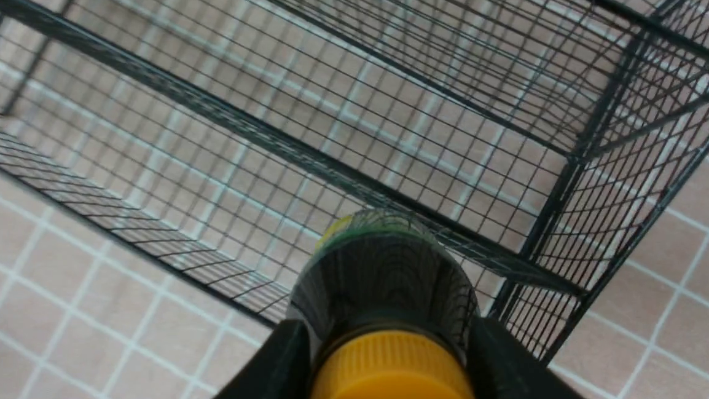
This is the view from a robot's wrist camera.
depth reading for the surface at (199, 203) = 377 mm
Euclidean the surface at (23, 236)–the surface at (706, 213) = 456 mm
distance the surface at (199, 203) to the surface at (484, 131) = 197 mm
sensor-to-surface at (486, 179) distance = 374 mm
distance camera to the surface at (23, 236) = 375 mm
